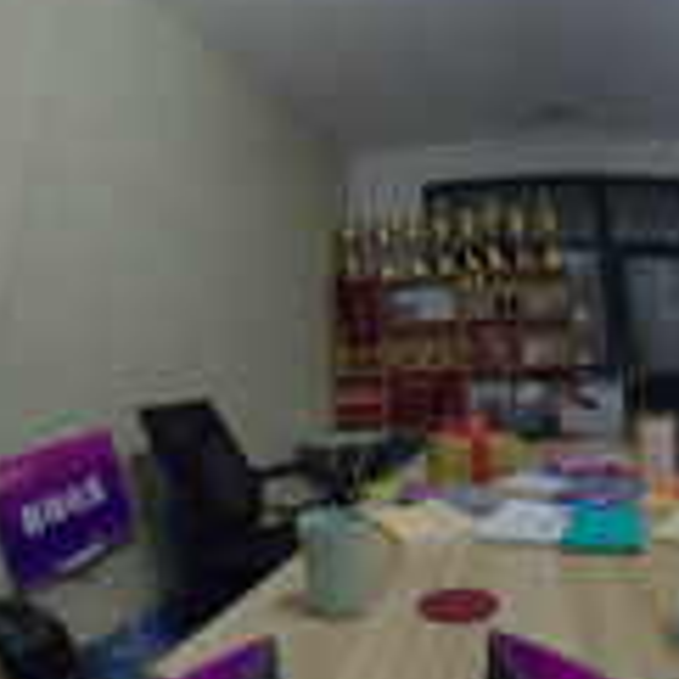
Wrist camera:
Query: Does the spot at (204,356) or the spot at (373,390) sit farther from the camera?
Result: the spot at (373,390)
Query: 0.5 m — is the spot at (462,474) closer than that to the camera? Yes or no?
Result: no
Query: how far away is the spot at (143,474) from the camera in this shot
Result: ~1.90 m
Query: farther from camera: the spot at (238,384) or the spot at (339,176)?
Result: the spot at (339,176)
Query: Estimate the distance between the camera and the spot at (440,457).
Result: ~1.11 m
Query: Distance, the spot at (238,384) to the spot at (440,457)?
Result: ~1.74 m
Query: Straight-line distance, the spot at (339,176) to the spot at (373,390)?
Result: ~1.88 m
